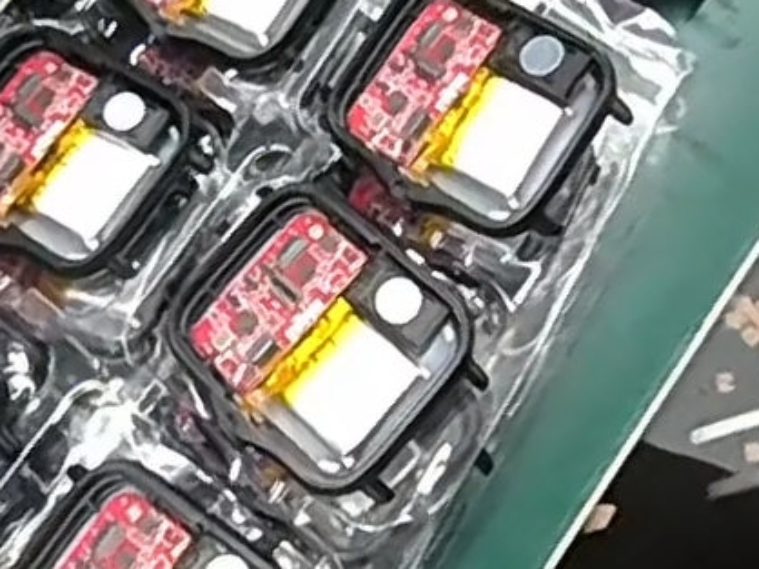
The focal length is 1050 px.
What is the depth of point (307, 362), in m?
0.17
